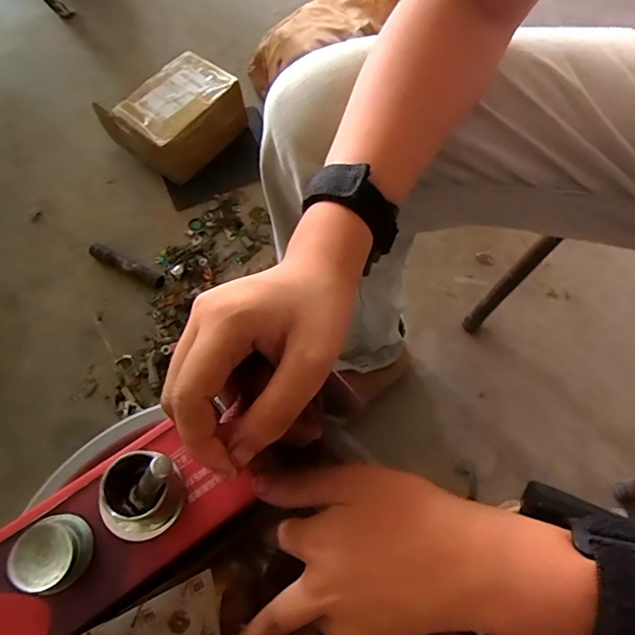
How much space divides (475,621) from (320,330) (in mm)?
146

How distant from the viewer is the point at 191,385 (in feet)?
0.660

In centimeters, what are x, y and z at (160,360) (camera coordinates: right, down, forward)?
(-25.1, 6.8, 76.6)

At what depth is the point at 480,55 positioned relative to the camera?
0.306 m

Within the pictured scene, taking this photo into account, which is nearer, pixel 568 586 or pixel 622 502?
pixel 568 586

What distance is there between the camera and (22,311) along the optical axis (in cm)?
82.3

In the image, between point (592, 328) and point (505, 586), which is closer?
point (505, 586)

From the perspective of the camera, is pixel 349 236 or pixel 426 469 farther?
pixel 426 469

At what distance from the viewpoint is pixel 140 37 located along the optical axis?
113.0cm

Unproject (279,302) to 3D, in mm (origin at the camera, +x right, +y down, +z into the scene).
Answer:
(-18, -7, 222)

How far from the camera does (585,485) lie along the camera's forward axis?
2.210 feet

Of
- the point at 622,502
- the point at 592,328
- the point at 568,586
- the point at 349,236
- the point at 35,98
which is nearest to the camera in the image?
the point at 568,586

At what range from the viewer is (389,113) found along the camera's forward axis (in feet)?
0.913

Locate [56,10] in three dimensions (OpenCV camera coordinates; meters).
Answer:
(-0.595, -0.700, 1.092)

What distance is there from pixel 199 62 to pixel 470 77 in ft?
2.360

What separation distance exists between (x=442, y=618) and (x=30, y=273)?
875mm

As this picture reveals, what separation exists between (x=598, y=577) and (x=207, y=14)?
4.396 feet

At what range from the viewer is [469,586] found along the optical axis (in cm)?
20.9

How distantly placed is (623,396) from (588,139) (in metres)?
0.530

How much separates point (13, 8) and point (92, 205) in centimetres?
62.0

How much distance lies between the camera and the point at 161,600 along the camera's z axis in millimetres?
252

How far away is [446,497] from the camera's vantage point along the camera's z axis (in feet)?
0.762

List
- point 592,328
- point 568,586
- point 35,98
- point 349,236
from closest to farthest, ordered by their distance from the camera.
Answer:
point 568,586 → point 349,236 → point 592,328 → point 35,98
